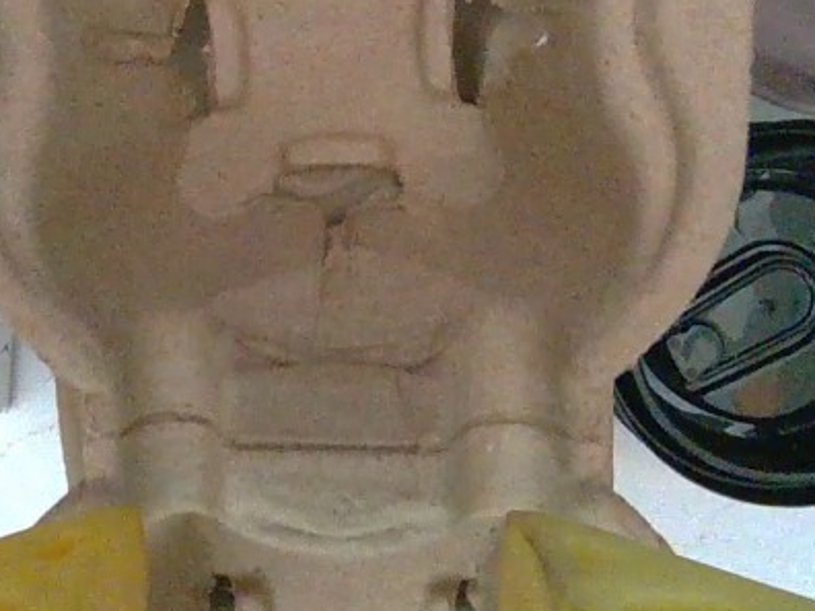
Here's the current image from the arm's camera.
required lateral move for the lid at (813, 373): right
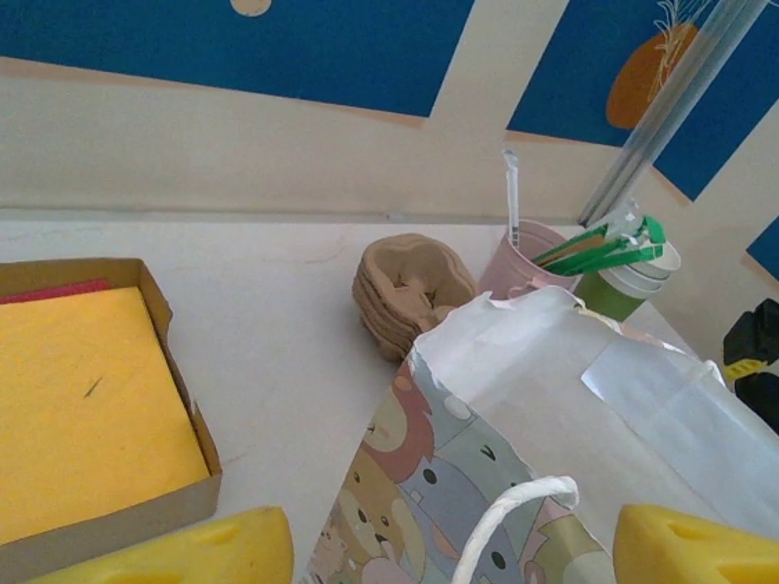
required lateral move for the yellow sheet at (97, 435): left
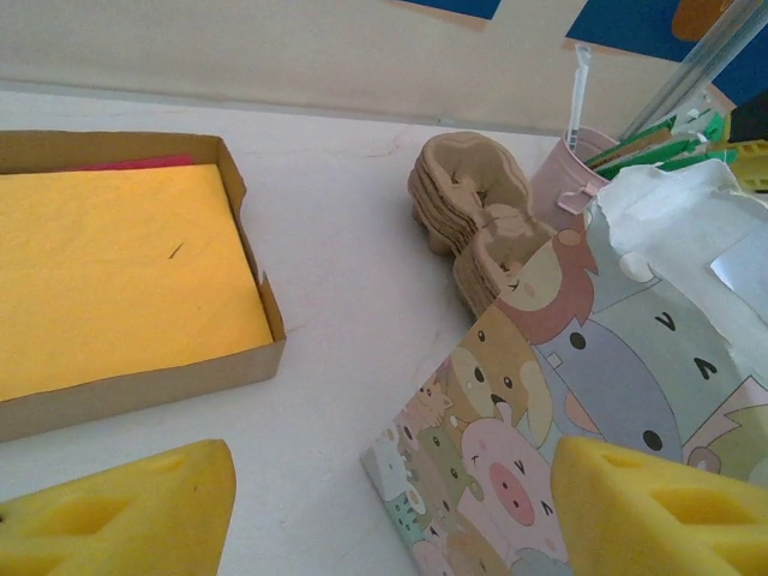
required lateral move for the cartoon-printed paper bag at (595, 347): right
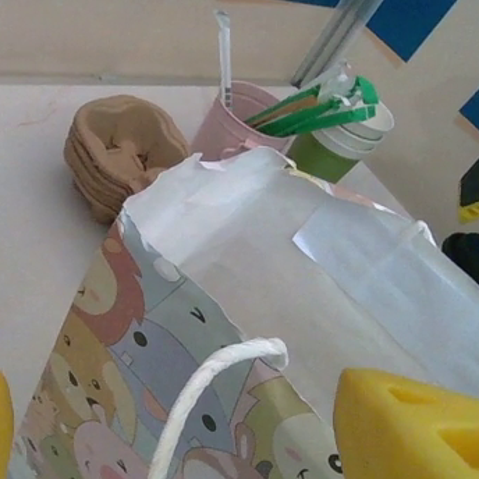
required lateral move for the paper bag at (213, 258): right
